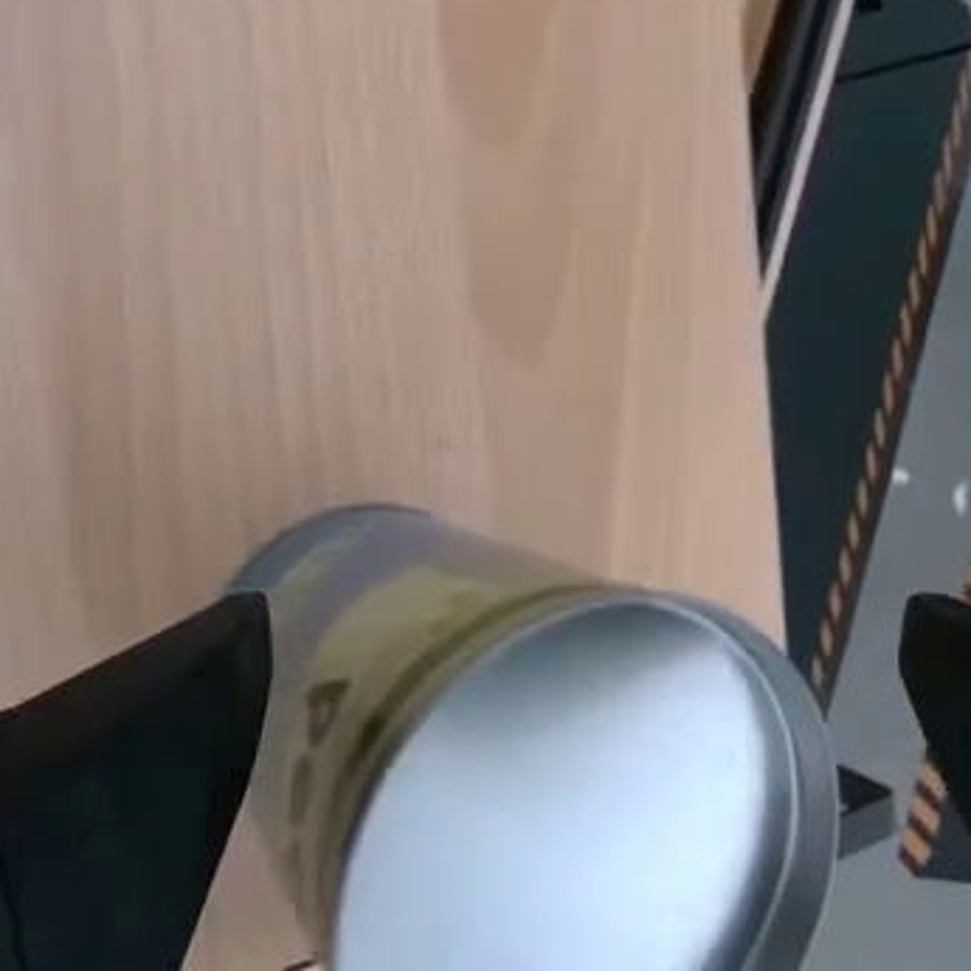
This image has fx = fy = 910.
<question>I'm trying to aim at the can seen at (550, 733) — tell me the sideways and up/down shift.</question>
<answer>For the TCP to aim directly at the can seen at (550, 733), the required in-plane correction is 0.5 centimeters left and 1.9 centimeters down.</answer>
<question>How deep is the can seen at (550, 733) relative to the fingertips, in the gripper's pointing direction?</question>
<answer>The can seen at (550, 733) lies ahead of the gripper tips, along the gripper axis, by 0.6 centimeters.</answer>
